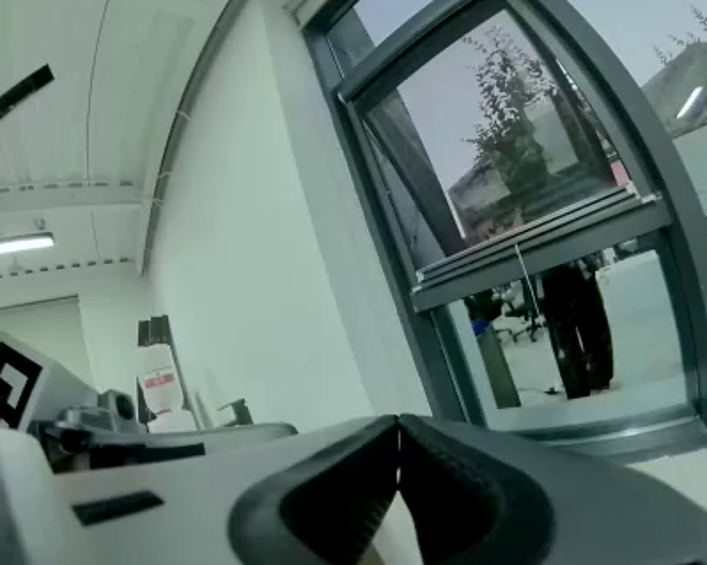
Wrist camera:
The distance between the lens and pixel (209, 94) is 1321 mm.
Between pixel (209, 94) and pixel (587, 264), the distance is 1970 mm.
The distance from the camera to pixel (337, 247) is 763 mm.
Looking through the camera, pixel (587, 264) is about 581 mm away.
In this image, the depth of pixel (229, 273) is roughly 1178 mm.
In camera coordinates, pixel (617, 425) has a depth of 503 mm.
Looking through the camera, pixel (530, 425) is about 733 mm away.
